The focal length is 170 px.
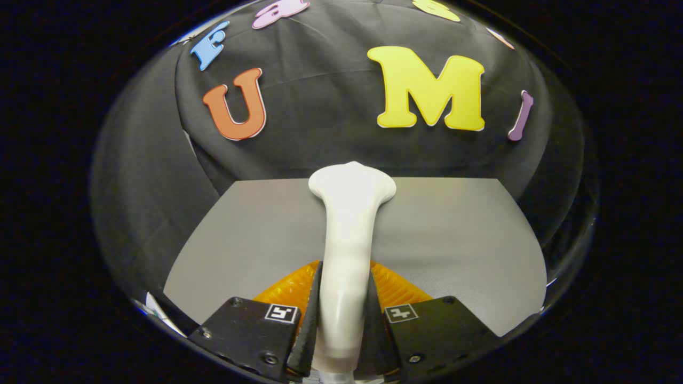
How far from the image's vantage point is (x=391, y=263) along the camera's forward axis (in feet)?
0.532

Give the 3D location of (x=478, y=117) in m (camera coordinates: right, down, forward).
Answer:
(0.421, -0.281, 0.361)

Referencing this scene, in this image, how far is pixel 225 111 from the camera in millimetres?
434

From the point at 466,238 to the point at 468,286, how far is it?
0.072 m

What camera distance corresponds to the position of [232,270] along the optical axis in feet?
0.522

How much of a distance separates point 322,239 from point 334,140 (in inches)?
16.81

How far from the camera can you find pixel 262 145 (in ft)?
1.793

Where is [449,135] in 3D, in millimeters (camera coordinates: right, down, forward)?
(330, -220, 449)

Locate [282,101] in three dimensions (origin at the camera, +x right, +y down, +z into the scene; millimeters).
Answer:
(-203, -337, 436)

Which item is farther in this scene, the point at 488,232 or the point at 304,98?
the point at 304,98

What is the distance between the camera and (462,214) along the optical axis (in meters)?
0.201

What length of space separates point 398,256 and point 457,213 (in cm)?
11.7

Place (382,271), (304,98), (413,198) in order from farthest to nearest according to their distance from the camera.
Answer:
1. (304,98)
2. (413,198)
3. (382,271)

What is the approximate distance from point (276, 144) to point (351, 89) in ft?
1.081

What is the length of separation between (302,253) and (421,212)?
16.5 cm

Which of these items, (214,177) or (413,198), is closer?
(413,198)

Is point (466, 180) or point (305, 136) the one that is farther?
point (305, 136)

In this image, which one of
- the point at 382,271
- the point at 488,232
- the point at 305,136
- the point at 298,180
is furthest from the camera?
the point at 305,136

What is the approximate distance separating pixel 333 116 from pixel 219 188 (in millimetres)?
676

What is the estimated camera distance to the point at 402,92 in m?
0.382

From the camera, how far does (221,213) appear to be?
0.839 ft

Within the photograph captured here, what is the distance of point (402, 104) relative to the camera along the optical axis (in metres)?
0.410

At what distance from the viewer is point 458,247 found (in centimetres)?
16.1
